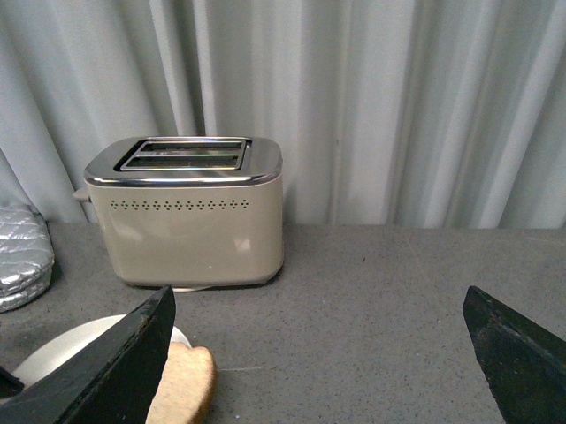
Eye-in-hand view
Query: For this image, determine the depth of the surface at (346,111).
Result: 60.6 cm
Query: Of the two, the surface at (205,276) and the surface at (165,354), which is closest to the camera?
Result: The surface at (165,354)
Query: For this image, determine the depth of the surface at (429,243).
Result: 61.8 cm
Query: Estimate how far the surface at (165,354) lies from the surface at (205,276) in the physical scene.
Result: 40.6 cm
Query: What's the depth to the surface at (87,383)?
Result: 6.3 cm
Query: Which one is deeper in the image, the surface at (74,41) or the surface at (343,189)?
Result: The surface at (343,189)
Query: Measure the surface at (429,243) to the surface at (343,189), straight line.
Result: 18.2 cm
